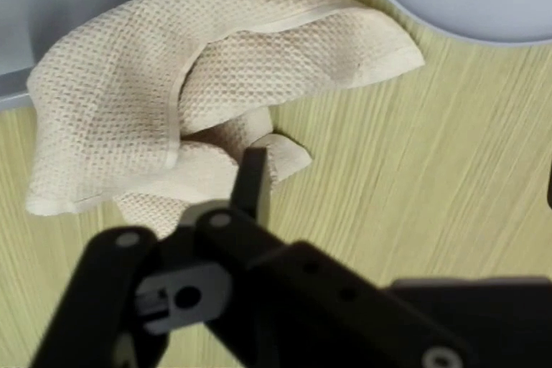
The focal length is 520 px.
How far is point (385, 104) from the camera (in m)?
0.402
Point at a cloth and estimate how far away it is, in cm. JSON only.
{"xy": [158, 85], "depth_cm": 34.7}
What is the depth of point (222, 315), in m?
0.111
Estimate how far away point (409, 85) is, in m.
0.392
